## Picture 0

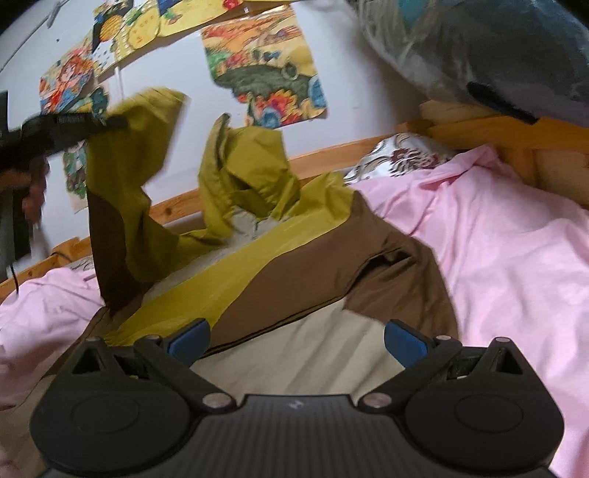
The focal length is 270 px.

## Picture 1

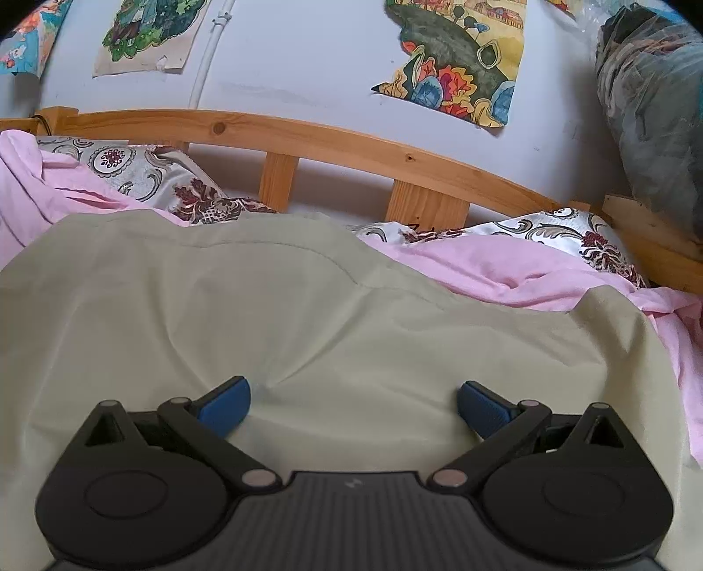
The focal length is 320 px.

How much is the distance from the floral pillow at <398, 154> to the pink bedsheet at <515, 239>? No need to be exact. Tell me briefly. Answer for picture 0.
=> Looks like 264 millimetres.
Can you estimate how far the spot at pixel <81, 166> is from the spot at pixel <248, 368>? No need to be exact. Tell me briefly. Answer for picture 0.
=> roughly 828 millimetres
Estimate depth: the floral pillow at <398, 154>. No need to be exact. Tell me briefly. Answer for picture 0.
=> Maybe 426 millimetres.
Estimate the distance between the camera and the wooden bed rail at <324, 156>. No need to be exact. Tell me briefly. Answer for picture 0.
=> Depth: 576 millimetres.
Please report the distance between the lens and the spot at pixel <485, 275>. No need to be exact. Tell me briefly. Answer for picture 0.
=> Approximately 209 millimetres.
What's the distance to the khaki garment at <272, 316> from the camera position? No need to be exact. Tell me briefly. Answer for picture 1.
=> 147 millimetres or so.
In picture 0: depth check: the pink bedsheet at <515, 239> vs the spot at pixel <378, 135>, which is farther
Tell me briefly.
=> The spot at pixel <378, 135>, by depth.
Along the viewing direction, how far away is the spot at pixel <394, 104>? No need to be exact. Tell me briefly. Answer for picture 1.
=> 456 millimetres.
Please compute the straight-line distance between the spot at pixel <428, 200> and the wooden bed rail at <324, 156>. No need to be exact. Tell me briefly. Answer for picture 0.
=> Around 317 millimetres, point to point.
